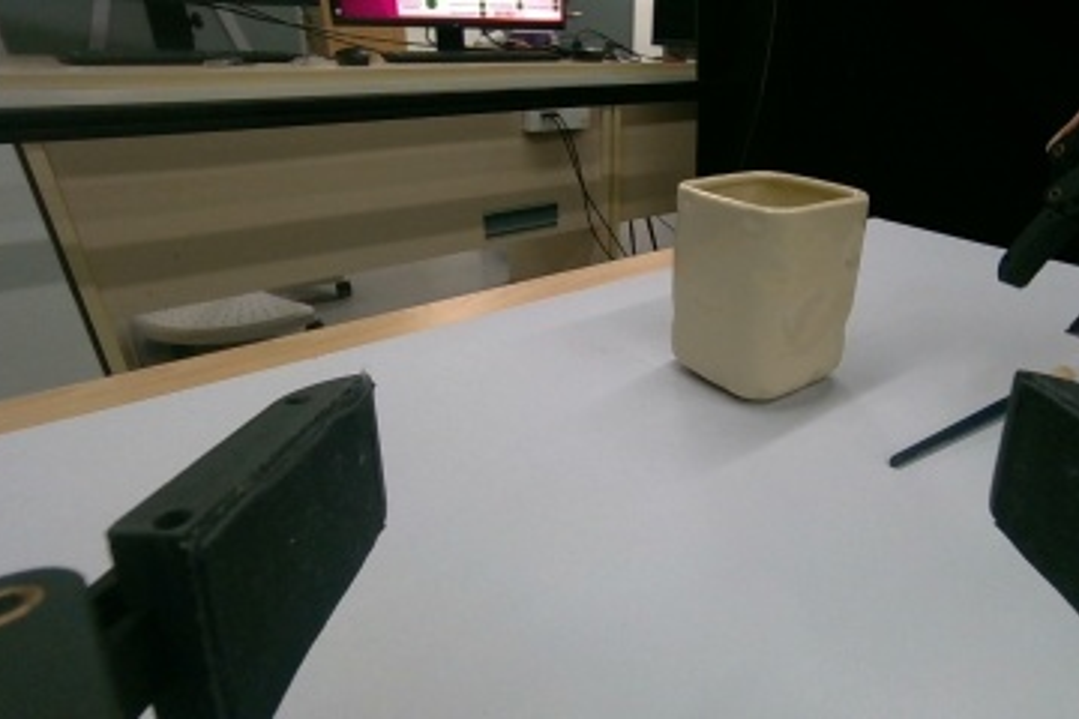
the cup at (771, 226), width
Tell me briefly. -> Around 9.6 cm across.
